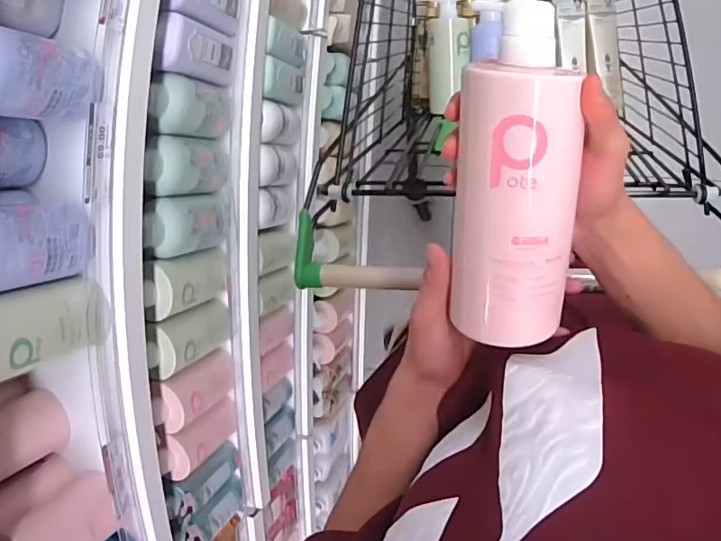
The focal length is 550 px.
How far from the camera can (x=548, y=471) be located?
0.862 feet

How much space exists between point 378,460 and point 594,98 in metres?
0.314

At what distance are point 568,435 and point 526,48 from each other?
0.730 ft

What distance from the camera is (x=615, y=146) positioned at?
0.306 metres

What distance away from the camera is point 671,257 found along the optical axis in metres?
0.361

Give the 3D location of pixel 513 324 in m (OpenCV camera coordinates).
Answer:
(0.099, 0.037, 0.353)

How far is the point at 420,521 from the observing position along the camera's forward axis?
1.037ft

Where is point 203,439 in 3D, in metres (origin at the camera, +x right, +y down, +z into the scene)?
(-0.235, 0.253, 0.771)

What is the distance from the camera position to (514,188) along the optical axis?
30.7 cm

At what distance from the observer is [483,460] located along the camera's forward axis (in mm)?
323

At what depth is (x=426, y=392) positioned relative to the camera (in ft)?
1.387

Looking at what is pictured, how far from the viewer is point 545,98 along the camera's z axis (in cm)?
29.8

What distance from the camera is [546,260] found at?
32.5cm

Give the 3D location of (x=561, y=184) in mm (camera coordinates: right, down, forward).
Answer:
(122, -50, 317)
